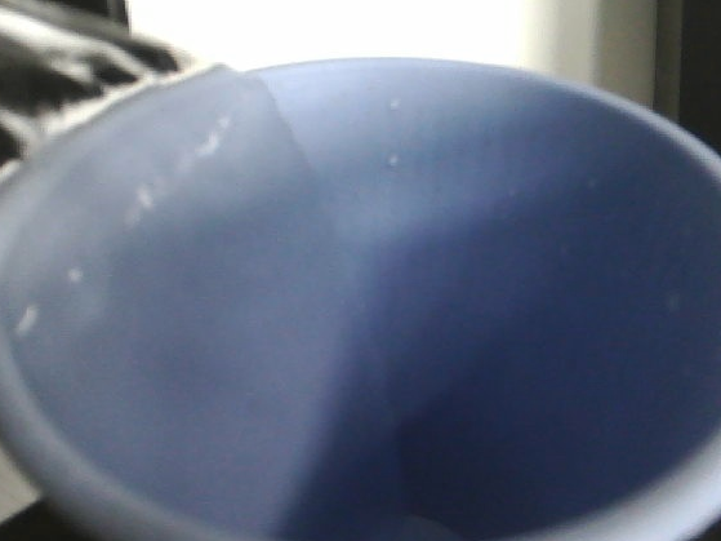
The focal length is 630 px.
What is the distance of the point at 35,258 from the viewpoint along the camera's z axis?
0.08m

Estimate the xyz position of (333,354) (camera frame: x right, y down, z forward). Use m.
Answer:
(-0.006, 0.018, 0.134)

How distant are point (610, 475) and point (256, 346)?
0.07m

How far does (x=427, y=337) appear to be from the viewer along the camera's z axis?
0.14 metres

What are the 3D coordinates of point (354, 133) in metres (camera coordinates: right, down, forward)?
(-0.001, -0.026, 0.119)

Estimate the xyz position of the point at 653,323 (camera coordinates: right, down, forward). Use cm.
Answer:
(4.4, 0.8, 9.3)

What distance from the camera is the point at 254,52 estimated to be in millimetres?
369

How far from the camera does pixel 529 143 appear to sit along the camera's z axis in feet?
0.36

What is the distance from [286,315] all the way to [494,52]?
0.26m

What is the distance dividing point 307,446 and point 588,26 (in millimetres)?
285

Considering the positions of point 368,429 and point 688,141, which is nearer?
point 688,141

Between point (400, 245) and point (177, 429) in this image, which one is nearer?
point (177, 429)

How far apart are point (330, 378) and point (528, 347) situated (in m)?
0.04

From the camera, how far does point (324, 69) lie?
114mm

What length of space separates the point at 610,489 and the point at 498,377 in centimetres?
3.4

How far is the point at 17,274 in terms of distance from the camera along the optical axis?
0.07 meters

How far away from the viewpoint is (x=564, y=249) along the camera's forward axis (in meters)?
0.11

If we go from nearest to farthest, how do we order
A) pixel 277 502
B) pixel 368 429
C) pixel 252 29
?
pixel 277 502
pixel 368 429
pixel 252 29

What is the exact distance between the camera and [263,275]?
119mm

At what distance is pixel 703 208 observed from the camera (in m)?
0.09

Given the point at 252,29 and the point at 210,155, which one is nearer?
the point at 210,155

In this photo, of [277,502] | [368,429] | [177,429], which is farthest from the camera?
[368,429]

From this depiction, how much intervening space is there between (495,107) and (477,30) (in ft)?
0.83
